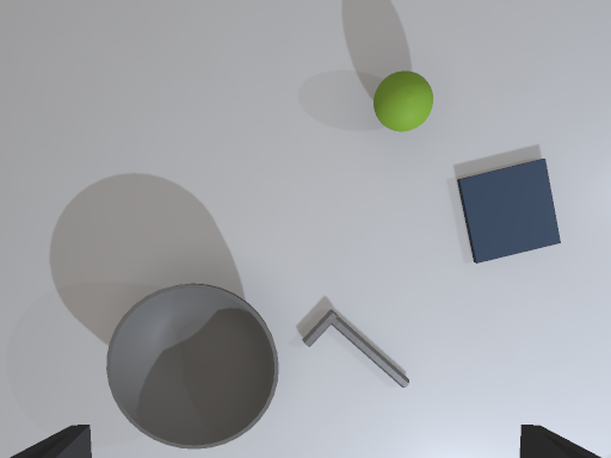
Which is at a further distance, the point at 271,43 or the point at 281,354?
the point at 281,354

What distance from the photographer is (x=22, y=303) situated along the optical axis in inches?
13.96

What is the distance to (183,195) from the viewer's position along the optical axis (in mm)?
347

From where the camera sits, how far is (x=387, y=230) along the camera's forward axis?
1.158 ft

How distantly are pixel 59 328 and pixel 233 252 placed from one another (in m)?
0.156

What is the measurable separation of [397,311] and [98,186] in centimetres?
26.0

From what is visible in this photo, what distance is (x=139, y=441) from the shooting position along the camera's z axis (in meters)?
0.368

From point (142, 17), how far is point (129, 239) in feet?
0.560

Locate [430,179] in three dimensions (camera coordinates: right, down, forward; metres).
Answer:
(0.099, -0.039, 0.349)

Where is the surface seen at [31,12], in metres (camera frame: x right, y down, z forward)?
(-0.207, -0.164, 0.331)

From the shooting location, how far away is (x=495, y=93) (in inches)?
13.50

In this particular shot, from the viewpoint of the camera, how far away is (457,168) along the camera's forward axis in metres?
0.349

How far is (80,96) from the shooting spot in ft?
1.110

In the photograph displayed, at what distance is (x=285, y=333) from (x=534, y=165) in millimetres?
238

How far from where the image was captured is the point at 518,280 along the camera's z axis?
35.9 centimetres
